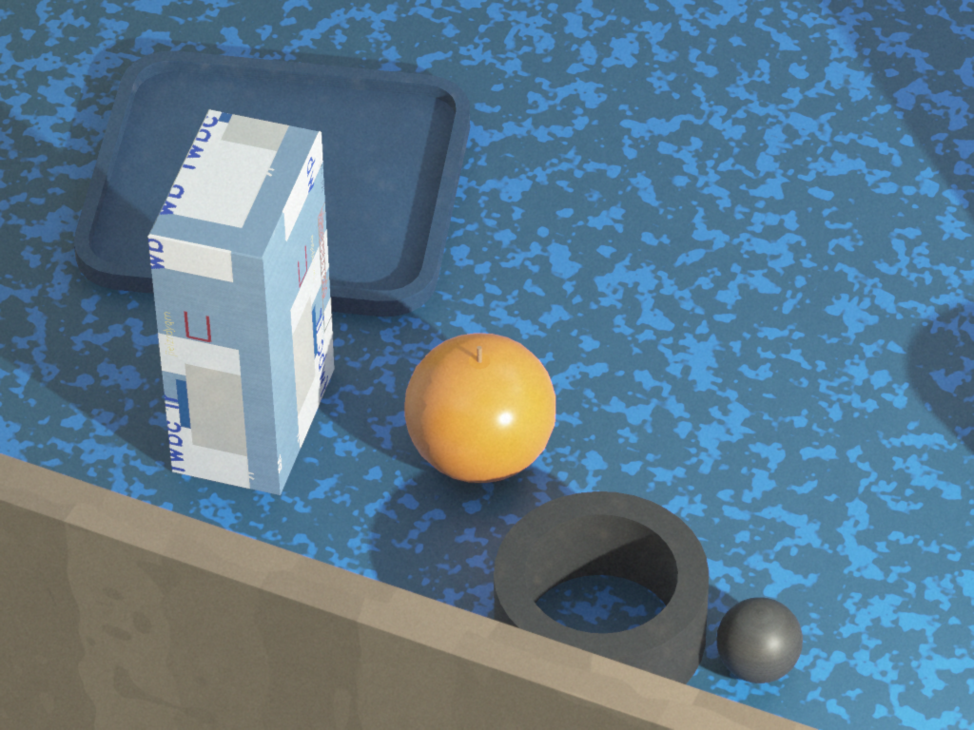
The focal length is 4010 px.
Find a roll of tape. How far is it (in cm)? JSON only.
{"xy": [610, 549], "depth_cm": 203.2}
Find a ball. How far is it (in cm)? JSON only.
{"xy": [759, 640], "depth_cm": 196.9}
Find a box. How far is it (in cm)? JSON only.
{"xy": [243, 300], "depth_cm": 197.9}
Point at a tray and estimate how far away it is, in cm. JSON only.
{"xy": [366, 163], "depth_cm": 224.4}
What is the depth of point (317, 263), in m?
2.059
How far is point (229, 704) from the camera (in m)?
1.511
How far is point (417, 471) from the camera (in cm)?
209.5
